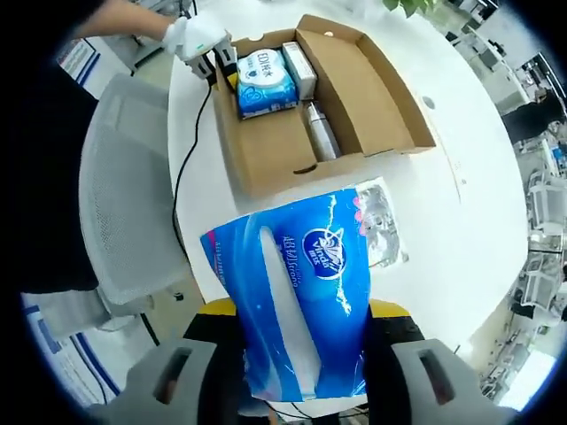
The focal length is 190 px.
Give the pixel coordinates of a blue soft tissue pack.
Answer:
(297,292)

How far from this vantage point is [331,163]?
0.205m

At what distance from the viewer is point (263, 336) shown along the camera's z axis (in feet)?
0.243

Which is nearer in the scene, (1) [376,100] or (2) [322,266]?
(2) [322,266]

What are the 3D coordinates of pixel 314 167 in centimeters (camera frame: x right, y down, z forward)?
(1.8, -5.5, 20.4)

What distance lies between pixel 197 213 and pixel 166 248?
0.089 metres

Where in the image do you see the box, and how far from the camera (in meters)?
[266,145], 0.285 meters

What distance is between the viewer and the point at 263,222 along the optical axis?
0.082 metres

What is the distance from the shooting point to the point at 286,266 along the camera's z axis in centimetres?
7.8

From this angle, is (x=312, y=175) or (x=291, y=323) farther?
(x=312, y=175)

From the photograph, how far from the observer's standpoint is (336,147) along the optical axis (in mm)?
261

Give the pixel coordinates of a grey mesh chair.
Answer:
(119, 195)

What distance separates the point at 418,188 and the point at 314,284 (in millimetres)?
324

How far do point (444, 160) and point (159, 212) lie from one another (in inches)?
23.16

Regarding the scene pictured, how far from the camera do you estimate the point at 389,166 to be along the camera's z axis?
29.7cm

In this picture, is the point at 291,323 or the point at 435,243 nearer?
the point at 291,323

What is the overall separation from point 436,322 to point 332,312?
42.7 centimetres

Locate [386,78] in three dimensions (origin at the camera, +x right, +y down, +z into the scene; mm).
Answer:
(168, -265, 254)

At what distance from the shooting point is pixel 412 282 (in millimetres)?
292

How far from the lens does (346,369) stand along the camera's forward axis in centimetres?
6.8

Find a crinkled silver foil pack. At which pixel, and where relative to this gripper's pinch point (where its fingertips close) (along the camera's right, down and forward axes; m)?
[383, 226], offset (0.130, -0.039, 0.164)
